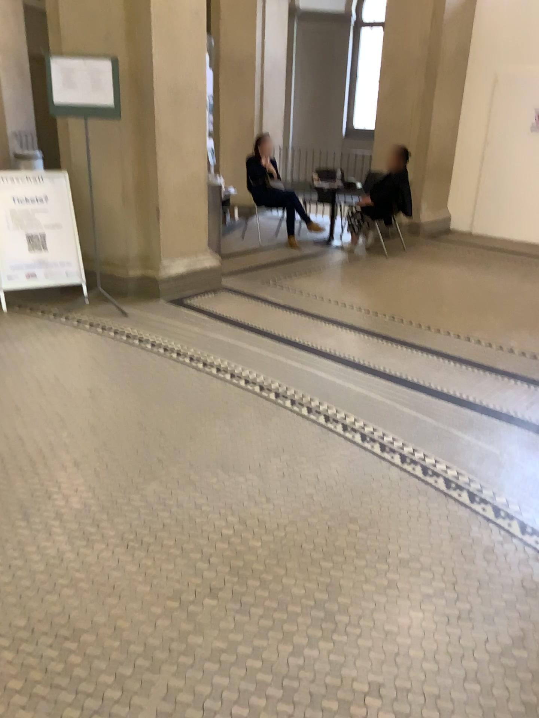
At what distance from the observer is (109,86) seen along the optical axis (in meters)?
4.18

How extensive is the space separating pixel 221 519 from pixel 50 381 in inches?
64.5

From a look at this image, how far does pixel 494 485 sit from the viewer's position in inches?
105

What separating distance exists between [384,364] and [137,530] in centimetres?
213

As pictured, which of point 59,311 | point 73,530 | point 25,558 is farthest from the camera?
point 59,311

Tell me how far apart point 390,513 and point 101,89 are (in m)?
3.45

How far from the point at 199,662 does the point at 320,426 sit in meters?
1.52

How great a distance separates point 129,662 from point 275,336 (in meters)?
2.80

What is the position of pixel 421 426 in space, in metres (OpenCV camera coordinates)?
(0.79, 0.37, 3.14)

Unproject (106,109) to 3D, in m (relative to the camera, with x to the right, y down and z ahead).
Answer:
(-1.15, -1.74, 4.21)

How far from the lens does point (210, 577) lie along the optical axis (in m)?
2.09

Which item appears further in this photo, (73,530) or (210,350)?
(210,350)

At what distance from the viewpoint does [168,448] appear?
9.36 ft

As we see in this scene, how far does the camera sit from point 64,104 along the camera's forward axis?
13.7 ft

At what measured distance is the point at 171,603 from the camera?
198 cm

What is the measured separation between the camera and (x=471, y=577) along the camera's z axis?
214 centimetres

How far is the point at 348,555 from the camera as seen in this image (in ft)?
7.31

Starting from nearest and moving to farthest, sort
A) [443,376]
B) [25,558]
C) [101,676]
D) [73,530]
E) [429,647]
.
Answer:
1. [101,676]
2. [429,647]
3. [25,558]
4. [73,530]
5. [443,376]

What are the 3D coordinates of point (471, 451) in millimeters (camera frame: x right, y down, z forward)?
(981, 462, 2920)

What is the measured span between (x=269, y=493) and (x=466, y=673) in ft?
3.44

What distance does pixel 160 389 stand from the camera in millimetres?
3434

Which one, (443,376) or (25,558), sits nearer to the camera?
(25,558)

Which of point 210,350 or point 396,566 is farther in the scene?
point 210,350
